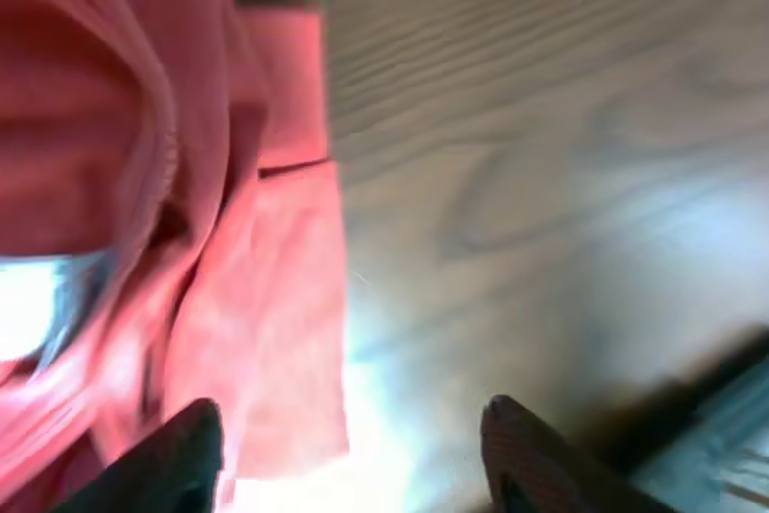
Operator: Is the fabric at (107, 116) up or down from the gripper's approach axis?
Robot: up
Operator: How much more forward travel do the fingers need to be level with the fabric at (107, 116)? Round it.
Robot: 0.09 m
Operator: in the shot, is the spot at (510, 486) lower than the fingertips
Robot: yes
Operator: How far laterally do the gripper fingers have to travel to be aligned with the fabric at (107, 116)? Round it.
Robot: 0.08 m left
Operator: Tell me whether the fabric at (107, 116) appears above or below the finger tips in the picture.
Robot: above
